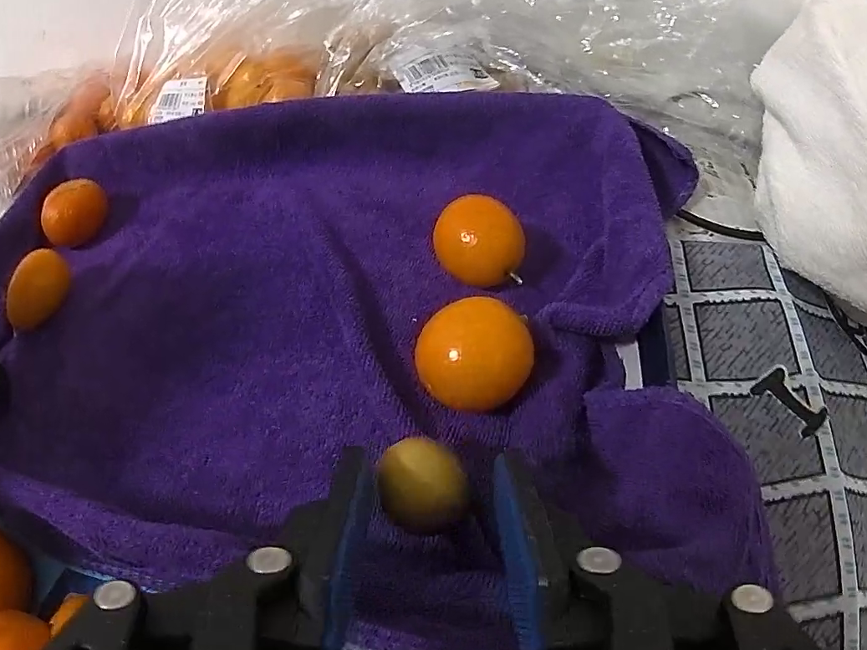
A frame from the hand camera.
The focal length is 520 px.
**Question:** The white cloth at (865, 199) would fall on which page of a book spread, right or left, if the image is printed as-is?
**Answer:** Right

**Question:** If the screen darkens row by row starting at the bottom, which of the smooth orange fruit at (475, 350) or the small yellow-green fruit at (420, 474) goes dark first?
**Answer:** The small yellow-green fruit

**Question:** If objects were handed over in order from the top of the image to the bottom, which of the smooth orange fruit at (475, 350) or the small yellow-green fruit at (420, 474) would be handed over last?
**Answer:** The small yellow-green fruit

